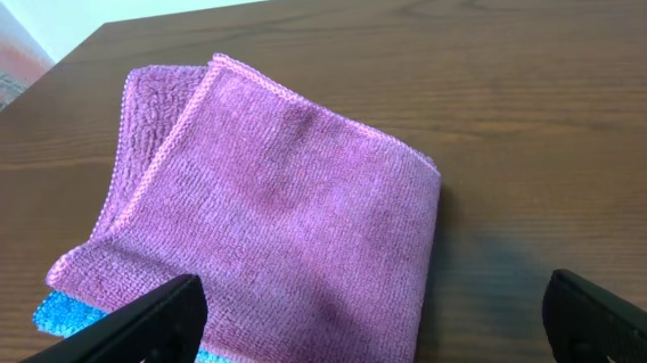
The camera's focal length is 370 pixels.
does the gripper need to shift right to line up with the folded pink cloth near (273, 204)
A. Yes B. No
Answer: B. No
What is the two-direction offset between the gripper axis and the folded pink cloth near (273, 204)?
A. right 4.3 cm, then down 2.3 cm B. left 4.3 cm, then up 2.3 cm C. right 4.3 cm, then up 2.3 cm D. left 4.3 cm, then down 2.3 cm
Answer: D. left 4.3 cm, then down 2.3 cm
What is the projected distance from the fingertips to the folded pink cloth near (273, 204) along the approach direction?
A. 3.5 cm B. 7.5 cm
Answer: B. 7.5 cm
